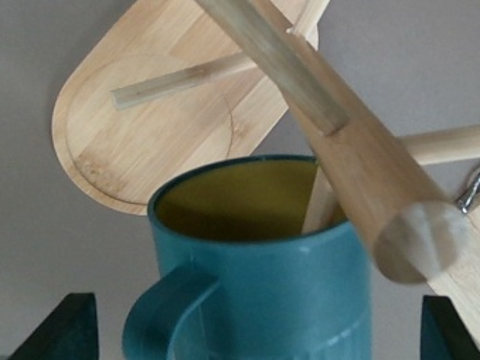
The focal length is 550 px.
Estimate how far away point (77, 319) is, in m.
0.136
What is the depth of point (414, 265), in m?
0.128
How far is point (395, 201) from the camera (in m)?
0.126
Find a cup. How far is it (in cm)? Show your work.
Location: (258, 305)
Edge pixels: (135, 304), (368, 304)
Apparent size = 368 - 135 = 233 px
Actual size ≈ 7.6 cm
Depth = focal length × actual size / apparent size = 550 × 7.6 / 233 = 17.9 cm
